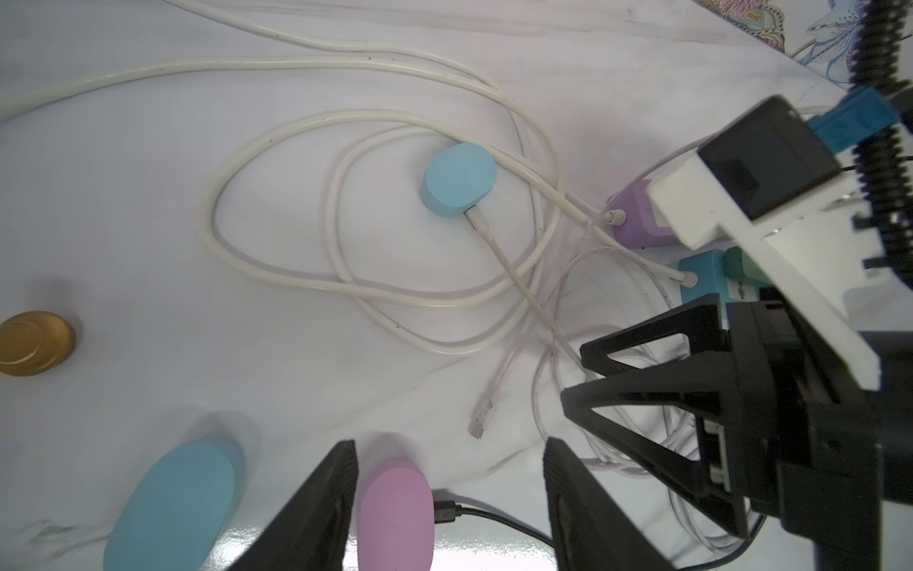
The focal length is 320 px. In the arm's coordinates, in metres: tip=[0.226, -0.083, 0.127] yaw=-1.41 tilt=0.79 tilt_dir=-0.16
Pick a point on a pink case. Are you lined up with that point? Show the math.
Pink case: at (395, 510)
Going straight down, the gripper lands at: (397, 414)
Error right in the image ~ -0.002 m
Error up in the image ~ -0.042 m
Image right, in the arm's axes = (cos(yaw), sin(yaw)) = (cos(-1.41), sin(-1.41)) = (0.160, -0.987)
Image up, in the arm's axes = (-sin(yaw), cos(yaw)) = (0.987, 0.160)
Move = error right * image right + error up * image up = -0.002 * (0.160, -0.987) + (-0.042) * (0.987, 0.160) = (-0.042, -0.005) m
Target = tip + move = (0.226, -0.083) + (-0.042, -0.005) = (0.184, -0.088) m
Length of the move = sqrt((-0.042)**2 + (-0.005)**2) = 0.042 m
Lined up (within 0.02 m)? 0.042 >= 0.02, so no
